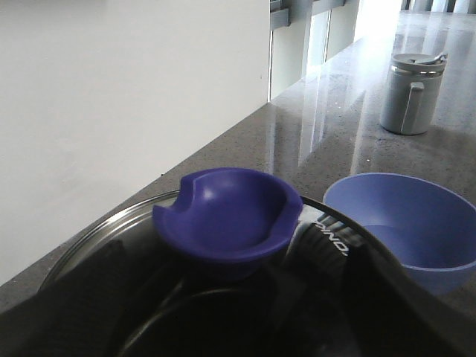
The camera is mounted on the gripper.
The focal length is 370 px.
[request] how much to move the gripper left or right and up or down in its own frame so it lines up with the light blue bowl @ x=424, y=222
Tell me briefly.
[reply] You'd move 0.205 m to the right and 0.128 m down.
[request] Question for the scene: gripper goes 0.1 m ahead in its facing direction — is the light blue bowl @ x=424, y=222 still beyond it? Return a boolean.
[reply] True
